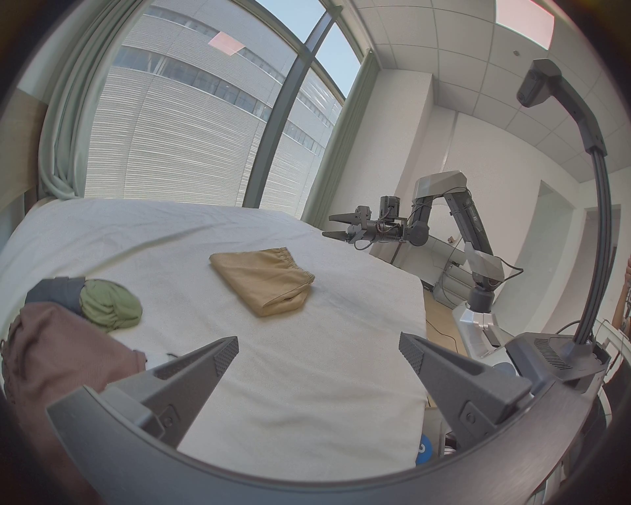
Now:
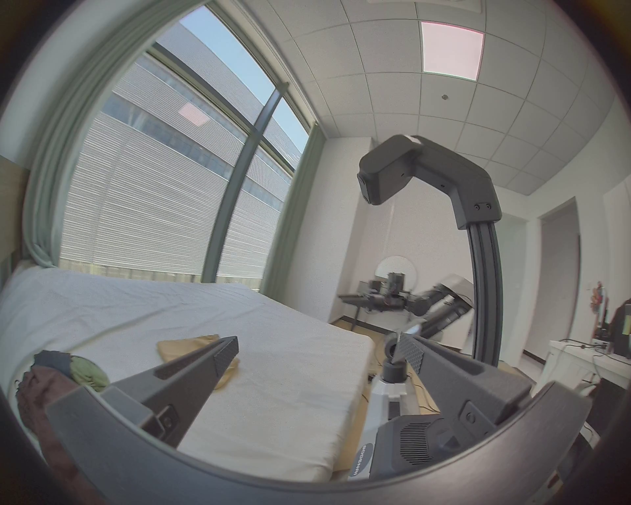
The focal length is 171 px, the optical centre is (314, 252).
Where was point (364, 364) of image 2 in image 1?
[425, 301]
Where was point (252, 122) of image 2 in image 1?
[302, 42]
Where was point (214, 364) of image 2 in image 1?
on the gripper
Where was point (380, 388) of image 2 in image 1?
[468, 316]
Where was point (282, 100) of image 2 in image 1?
[335, 23]
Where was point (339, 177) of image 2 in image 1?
[395, 110]
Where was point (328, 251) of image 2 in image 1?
[377, 187]
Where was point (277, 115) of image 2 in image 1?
[329, 38]
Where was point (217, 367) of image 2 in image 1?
on the gripper
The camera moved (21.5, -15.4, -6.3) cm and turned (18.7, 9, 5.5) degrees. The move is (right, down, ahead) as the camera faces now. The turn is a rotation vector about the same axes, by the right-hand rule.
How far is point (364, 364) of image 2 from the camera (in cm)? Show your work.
In image 1: (425, 301)
Lens distortion: too large to triangulate
Depth by eye ≈ 80.3 cm
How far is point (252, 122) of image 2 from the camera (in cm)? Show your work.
In image 1: (302, 42)
Lens distortion: too large to triangulate
Depth by eye ≈ 160.1 cm
